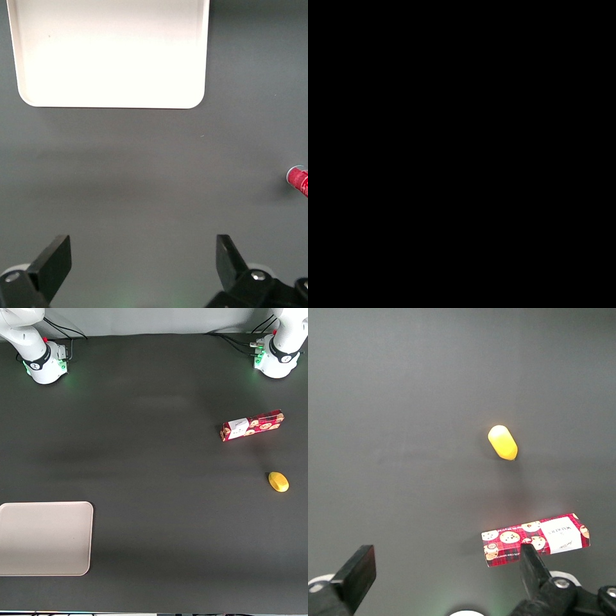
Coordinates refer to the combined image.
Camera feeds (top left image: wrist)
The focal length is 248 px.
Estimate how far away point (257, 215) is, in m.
0.580
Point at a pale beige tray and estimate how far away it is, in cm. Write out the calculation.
Position in the image: (108, 51)
Endpoints: (13, 54), (206, 54)
Size in pixels = 206 − 13 = 193 px
Actual size ≈ 37.7 cm
Depth = focal length × actual size / size in pixels = 248 × 37.7 / 193 = 48.4 cm
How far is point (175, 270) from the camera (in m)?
0.618
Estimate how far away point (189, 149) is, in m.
0.539
